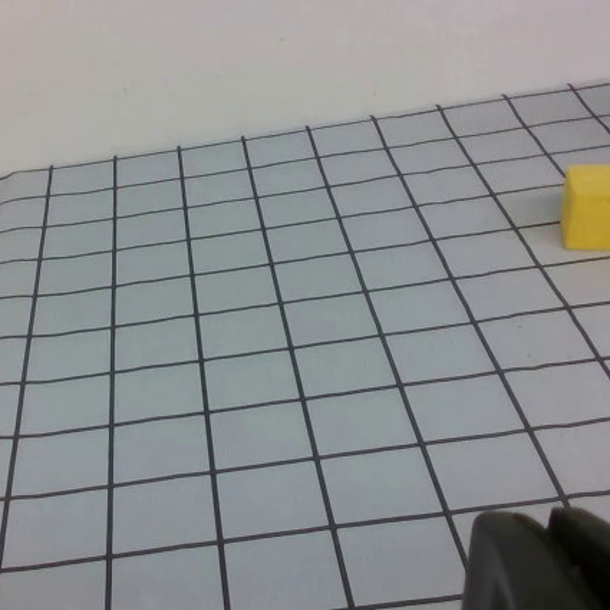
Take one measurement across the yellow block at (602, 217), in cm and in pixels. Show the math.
Physical span ≈ 5.3 cm
Edges: (602, 165), (602, 249)
Span in the image = 249 − 165 = 84 px
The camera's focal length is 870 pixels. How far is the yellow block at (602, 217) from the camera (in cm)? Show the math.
Depth = focal length × physical span / span in the image = 870 × 5.3 / 84 = 54.9 cm
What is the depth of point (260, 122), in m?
0.750
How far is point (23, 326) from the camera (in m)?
0.574
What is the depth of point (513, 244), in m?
0.578
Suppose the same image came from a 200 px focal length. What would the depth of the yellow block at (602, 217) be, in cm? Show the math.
Depth = focal length × physical span / span in the image = 200 × 5.3 / 84 = 12.6 cm
